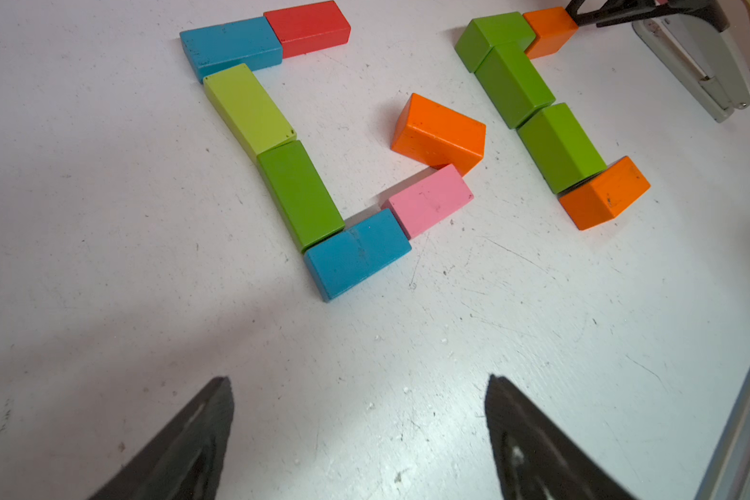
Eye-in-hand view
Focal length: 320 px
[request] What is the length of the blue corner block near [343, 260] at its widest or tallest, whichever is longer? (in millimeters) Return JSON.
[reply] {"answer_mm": 60}
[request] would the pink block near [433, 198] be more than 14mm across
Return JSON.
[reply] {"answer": true}
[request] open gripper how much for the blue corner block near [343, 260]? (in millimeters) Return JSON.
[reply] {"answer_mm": 29}
